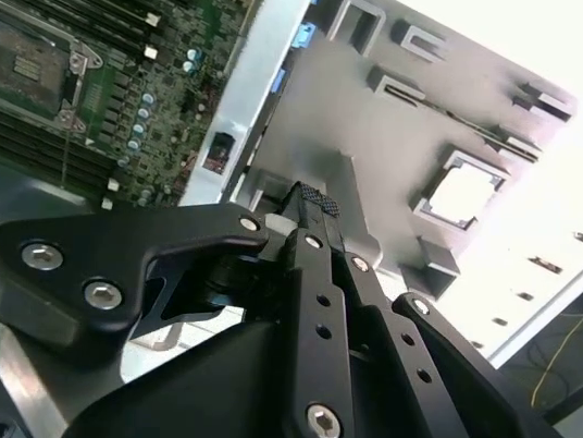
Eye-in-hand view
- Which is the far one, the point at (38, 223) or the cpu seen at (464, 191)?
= cpu seen at (464, 191)
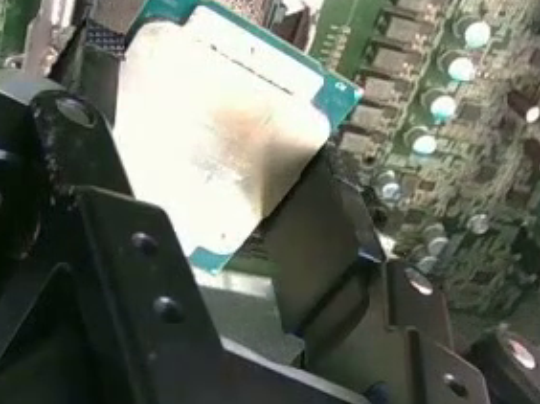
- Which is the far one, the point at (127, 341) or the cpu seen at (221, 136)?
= cpu seen at (221, 136)
